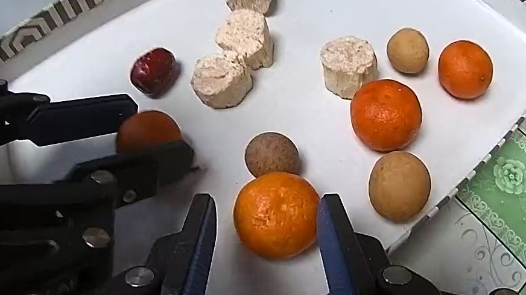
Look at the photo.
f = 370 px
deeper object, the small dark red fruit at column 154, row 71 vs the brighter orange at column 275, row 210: The small dark red fruit
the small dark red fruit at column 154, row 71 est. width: 2cm
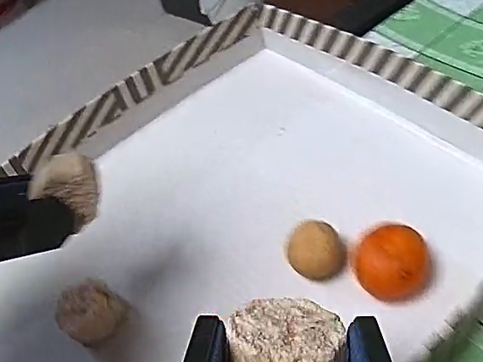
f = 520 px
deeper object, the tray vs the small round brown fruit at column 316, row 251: The tray
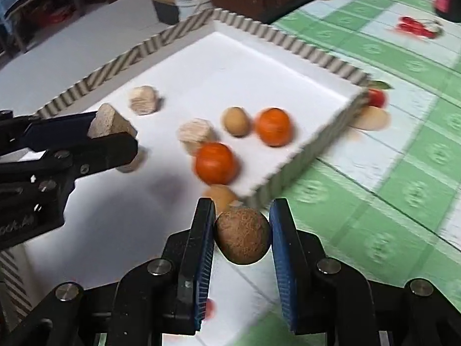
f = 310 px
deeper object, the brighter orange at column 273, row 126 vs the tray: The tray
